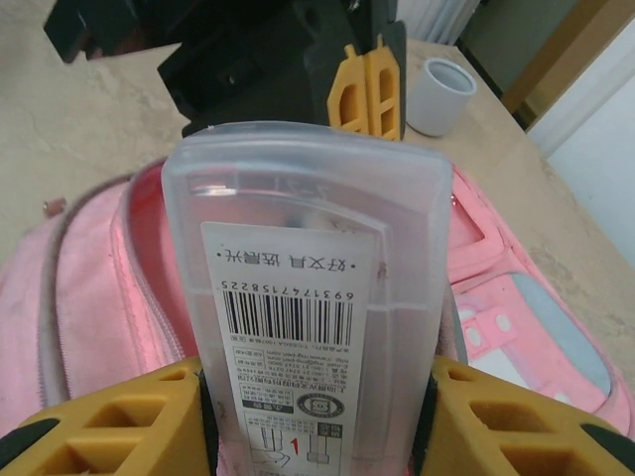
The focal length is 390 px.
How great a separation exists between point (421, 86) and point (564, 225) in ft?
0.836

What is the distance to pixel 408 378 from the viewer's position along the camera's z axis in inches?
2.86

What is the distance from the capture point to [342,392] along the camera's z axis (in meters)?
0.074

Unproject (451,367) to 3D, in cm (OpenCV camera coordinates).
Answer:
(2.9, 2.9, 8.4)

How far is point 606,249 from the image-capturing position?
0.494 metres

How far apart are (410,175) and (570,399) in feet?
0.909

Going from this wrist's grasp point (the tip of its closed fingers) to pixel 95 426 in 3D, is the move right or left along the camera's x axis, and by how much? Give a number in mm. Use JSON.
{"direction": "left", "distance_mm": 39}

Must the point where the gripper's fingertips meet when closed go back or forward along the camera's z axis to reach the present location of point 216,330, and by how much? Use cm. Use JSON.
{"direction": "back", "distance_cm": 2.2}

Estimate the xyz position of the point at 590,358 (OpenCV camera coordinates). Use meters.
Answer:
(0.198, 0.089, 0.280)

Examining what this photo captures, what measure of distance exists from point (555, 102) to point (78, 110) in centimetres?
68.4

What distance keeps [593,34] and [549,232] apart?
13.33 inches

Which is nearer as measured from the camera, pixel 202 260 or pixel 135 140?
pixel 202 260

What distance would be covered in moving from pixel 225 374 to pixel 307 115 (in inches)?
2.33

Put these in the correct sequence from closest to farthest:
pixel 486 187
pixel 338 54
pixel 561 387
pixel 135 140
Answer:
pixel 338 54 < pixel 561 387 < pixel 135 140 < pixel 486 187

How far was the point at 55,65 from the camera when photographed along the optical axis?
399 millimetres

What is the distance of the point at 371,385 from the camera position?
0.239 ft

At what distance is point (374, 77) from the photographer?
0.357ft

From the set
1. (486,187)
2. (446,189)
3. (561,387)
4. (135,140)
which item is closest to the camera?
(446,189)

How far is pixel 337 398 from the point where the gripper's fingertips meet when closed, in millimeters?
19

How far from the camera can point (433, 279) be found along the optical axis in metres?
0.064

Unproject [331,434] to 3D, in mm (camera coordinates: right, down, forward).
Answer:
(3, 41, 80)

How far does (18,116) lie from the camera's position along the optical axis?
348 millimetres

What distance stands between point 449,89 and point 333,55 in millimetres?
403

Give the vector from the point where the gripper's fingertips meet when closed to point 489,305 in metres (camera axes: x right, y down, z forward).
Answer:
(0.121, 0.014, 0.183)

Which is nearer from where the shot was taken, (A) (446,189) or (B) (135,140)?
(A) (446,189)

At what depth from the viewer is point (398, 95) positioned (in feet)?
0.397
